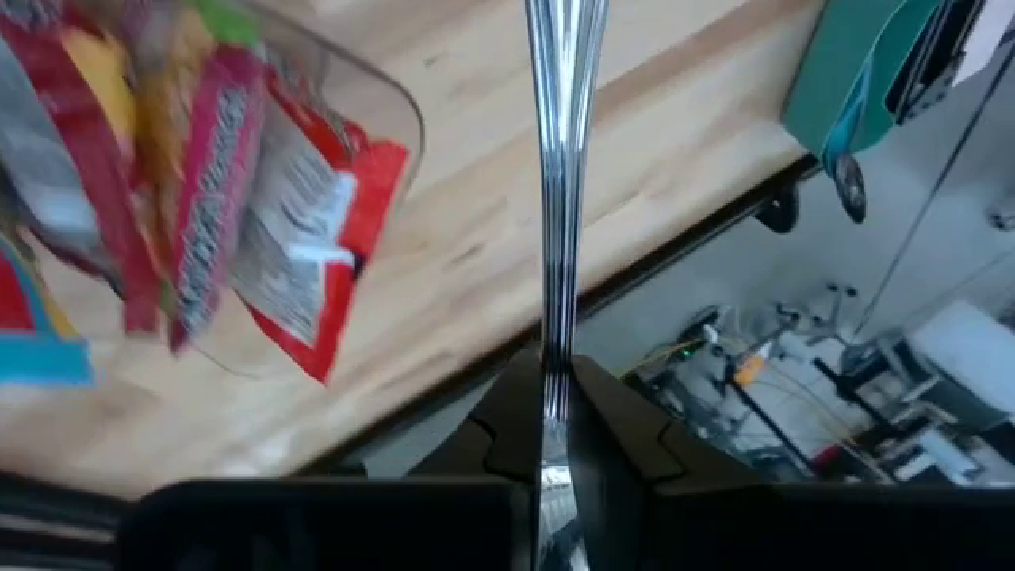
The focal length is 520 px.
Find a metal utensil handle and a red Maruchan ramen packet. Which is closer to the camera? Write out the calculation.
Metal utensil handle: at (568, 116), depth: about 9.0 cm
Red Maruchan ramen packet: at (329, 172), depth: about 20.8 cm
Compare the depths: 9.0 < 20.8
Closer to the camera: metal utensil handle
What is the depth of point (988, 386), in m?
3.487
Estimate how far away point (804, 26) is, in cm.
43.6
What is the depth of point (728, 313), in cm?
313.2
